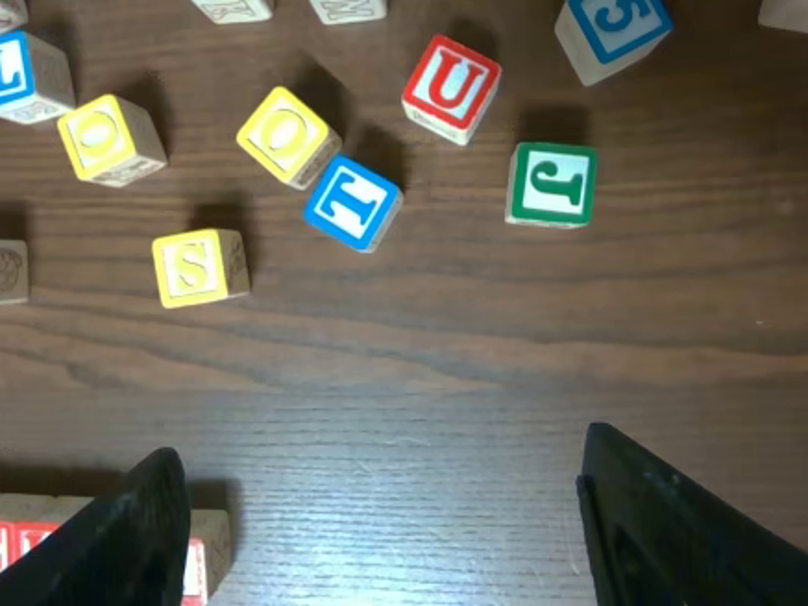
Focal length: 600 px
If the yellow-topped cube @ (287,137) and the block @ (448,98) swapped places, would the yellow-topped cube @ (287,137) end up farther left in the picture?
no
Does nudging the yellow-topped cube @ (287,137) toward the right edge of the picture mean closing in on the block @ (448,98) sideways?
yes
